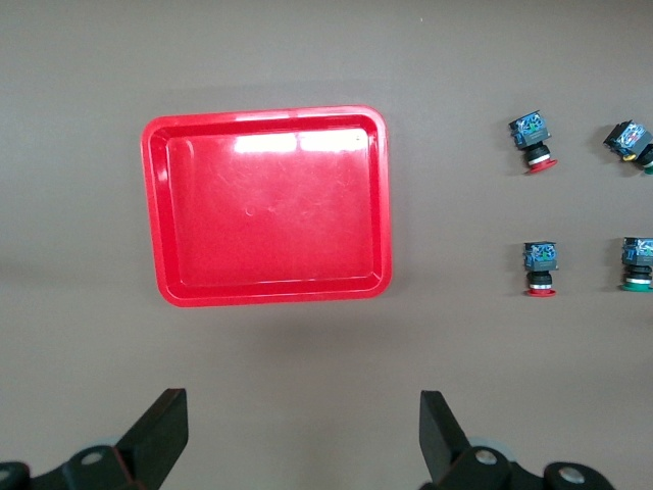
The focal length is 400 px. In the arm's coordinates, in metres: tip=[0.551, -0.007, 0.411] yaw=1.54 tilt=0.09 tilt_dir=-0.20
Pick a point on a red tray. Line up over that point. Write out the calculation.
Red tray: pixel (265, 204)
Spot straight below the gripper: (327, 240)
Gap right in the picture: about -0.090 m
Gap up in the picture: about 0.055 m
Picture right, in the arm's axes = (cos(yaw), sin(yaw)) = (cos(1.54), sin(1.54)) = (0.031, 1.000)
Picture up, in the arm's axes = (-sin(yaw), cos(yaw)) = (-1.000, 0.031)
Move = gap right * picture right + gap up * picture up = -0.090 * (0.031, 1.000) + 0.055 * (-1.000, 0.031) = (-0.058, -0.088) m
New position = tip + move = (0.551, -0.007) + (-0.058, -0.088) = (0.493, -0.095) m
Distance to move = sqrt((-0.058)^2 + (-0.088)^2) = 0.105 m
Lined up before moving (within 0.02 m)? 0.105 >= 0.02, so no
